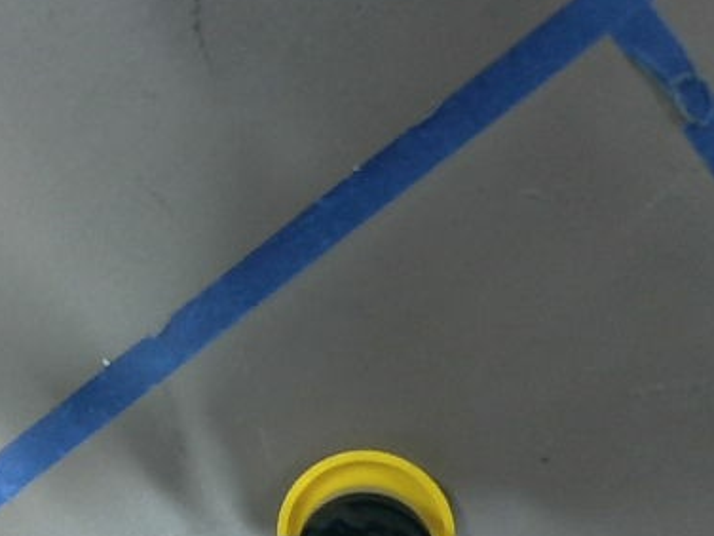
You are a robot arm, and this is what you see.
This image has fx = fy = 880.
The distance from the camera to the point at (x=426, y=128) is 192 millimeters.
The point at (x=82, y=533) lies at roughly 194 millimeters from the camera.
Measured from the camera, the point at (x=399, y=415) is 197 millimeters away.
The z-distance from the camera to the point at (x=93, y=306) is 191 millimeters.
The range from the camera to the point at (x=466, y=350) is 197 millimeters.
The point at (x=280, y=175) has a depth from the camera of 191 millimeters.
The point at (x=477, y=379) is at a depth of 197 millimeters.
